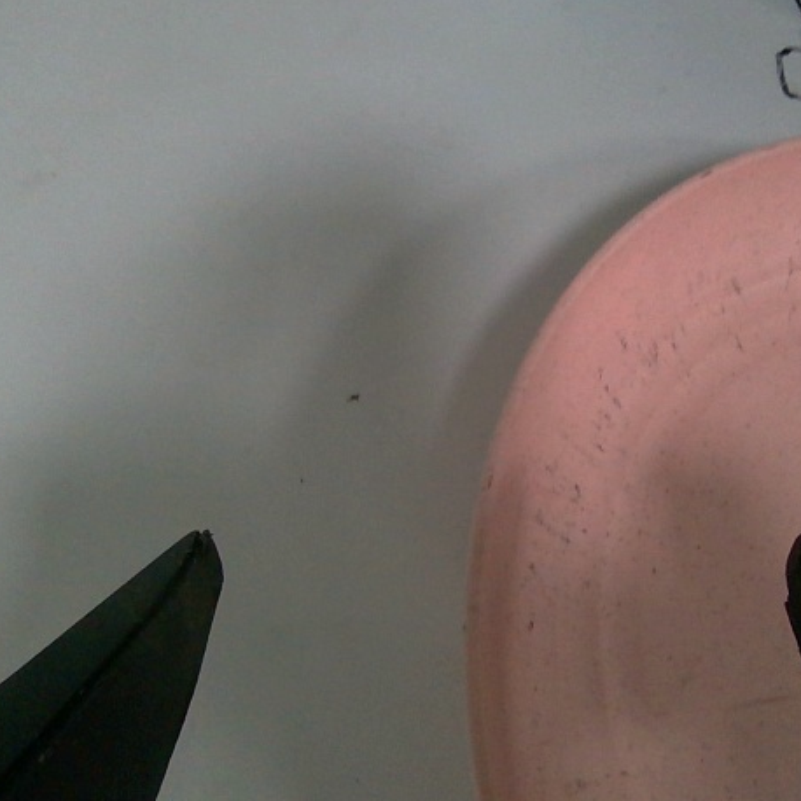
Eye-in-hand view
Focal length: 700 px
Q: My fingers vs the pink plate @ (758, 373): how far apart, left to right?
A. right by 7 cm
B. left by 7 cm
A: A
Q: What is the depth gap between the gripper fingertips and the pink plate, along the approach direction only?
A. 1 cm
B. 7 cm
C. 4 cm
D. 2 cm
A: B
